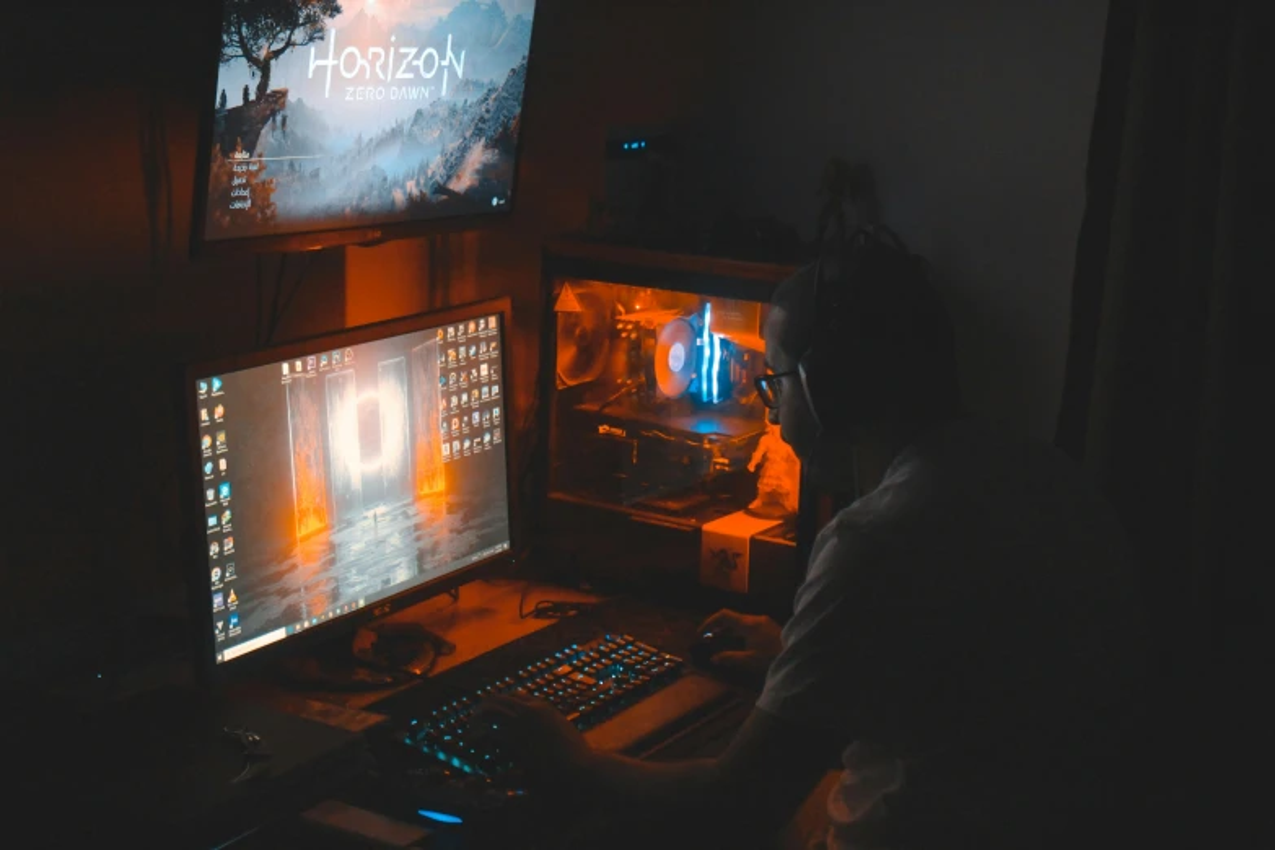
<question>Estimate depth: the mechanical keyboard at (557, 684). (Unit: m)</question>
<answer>2.34 meters</answer>
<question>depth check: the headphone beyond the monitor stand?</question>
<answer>No</answer>
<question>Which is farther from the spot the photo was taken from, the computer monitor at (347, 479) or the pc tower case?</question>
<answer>The pc tower case</answer>
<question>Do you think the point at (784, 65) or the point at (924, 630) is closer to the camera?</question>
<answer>The point at (924, 630)</answer>
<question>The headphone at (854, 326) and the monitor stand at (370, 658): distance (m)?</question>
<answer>0.79 meters</answer>
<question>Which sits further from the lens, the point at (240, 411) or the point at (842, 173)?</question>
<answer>The point at (842, 173)</answer>
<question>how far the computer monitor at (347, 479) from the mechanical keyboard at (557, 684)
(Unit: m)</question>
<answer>0.35 meters</answer>
